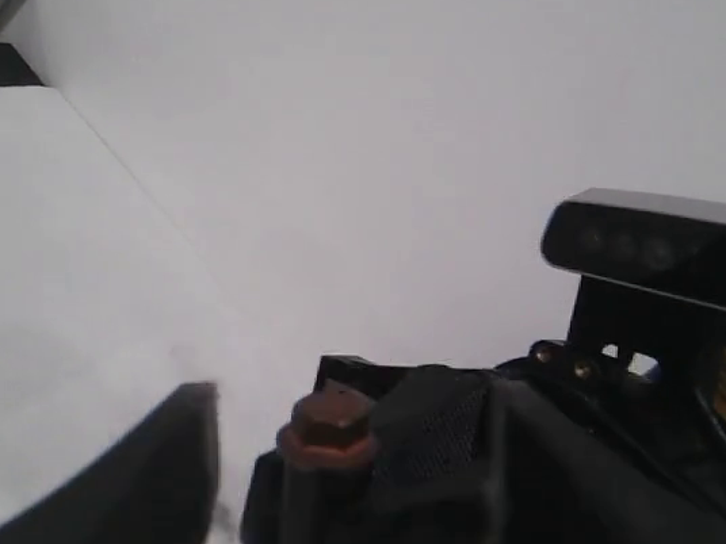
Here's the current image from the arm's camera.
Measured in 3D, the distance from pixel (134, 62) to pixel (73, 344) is 32 cm.
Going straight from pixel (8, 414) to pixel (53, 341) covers 8 cm.
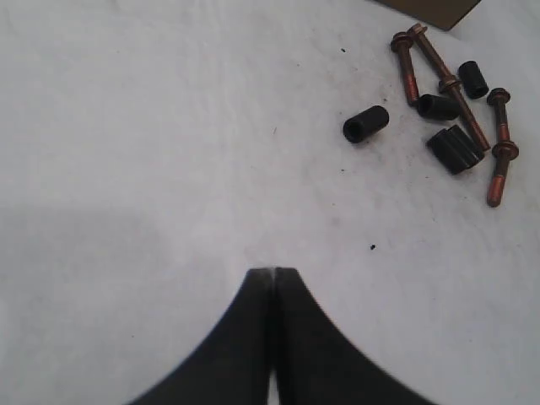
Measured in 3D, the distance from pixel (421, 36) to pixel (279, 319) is 37 cm.
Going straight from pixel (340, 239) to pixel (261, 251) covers 5 cm.
